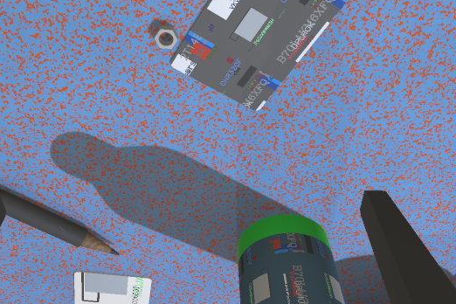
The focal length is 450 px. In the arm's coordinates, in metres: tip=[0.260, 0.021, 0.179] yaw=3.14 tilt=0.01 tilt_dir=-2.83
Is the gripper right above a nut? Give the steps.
Nut: at (166, 44)
Going straight down, the gripper lands at: (193, 28)
Error right in the picture ~ -0.013 m
Error up in the picture ~ -0.007 m
Picture right, in the arm's axes = (cos(yaw), sin(yaw)) = (cos(3.14), sin(3.14)) = (-1.000, 0.002)
Picture up, in the arm's axes = (-sin(yaw), cos(yaw)) = (-0.002, -1.000)
Move = error right * picture right + error up * picture up = -0.013 * (-1.000, 0.002) + (-0.007) * (-0.002, -1.000) = (0.013, 0.007) m
Goal = tip + move = (0.260, 0.021) + (0.013, 0.007) = (0.273, 0.028) m
Distance to move = sqrt(0.013**2 + 0.007**2) = 0.015 m
Lined up (within 0.02 m)? 0.015 < 0.02, so yes
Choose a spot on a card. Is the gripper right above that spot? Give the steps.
Card: at (266, 10)
Going straight down, the gripper lands at: (193, 28)
Error right in the picture ~ 0.035 m
Error up in the picture ~ 0.008 m
Picture right, in the arm's axes = (cos(yaw), sin(yaw)) = (cos(3.14), sin(3.14)) = (-1.000, 0.002)
Picture up, in the arm's axes = (-sin(yaw), cos(yaw)) = (-0.002, -1.000)
Move = error right * picture right + error up * picture up = 0.035 * (-1.000, 0.002) + 0.008 * (-0.002, -1.000) = (-0.035, -0.008) m
Goal = tip + move = (0.260, 0.021) + (-0.035, -0.008) = (0.225, 0.013) m
Distance to move = sqrt((-0.035)**2 + (-0.008)**2) = 0.036 m
Lined up (within 0.02 m)? 0.036 >= 0.02, so no
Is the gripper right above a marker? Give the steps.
Marker: at (48, 221)
Going straight down, the gripper lands at: (193, 28)
Error right in the picture ~ -0.092 m
Error up in the picture ~ -0.118 m
Picture right, in the arm's axes = (cos(yaw), sin(yaw)) = (cos(3.14), sin(3.14)) = (-1.000, 0.002)
Picture up, in the arm's axes = (-sin(yaw), cos(yaw)) = (-0.002, -1.000)
Move = error right * picture right + error up * picture up = -0.092 * (-1.000, 0.002) + (-0.118) * (-0.002, -1.000) = (0.092, 0.118) m
Goal = tip + move = (0.260, 0.021) + (0.092, 0.118) = (0.352, 0.139) m
Distance to move = sqrt(0.092**2 + 0.118**2) = 0.150 m
Lined up (within 0.02 m)? 0.150 >= 0.02, so no
